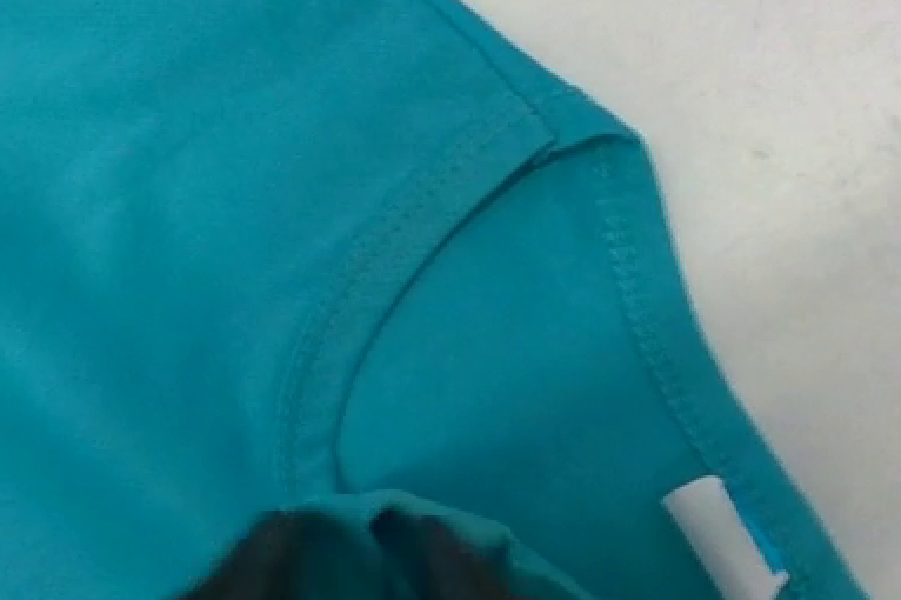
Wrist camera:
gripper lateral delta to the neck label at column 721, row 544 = Right 7.5 cm
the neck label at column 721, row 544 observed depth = 18.2 cm
